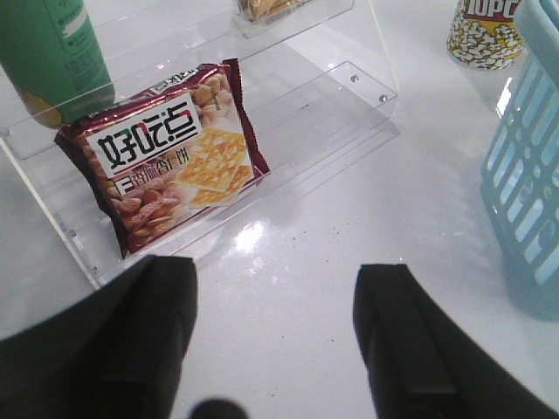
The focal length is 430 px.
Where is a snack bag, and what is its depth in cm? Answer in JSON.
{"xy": [169, 154], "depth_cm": 32.7}
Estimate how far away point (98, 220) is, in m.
0.39
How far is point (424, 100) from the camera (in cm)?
50.3
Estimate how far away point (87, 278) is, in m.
0.36
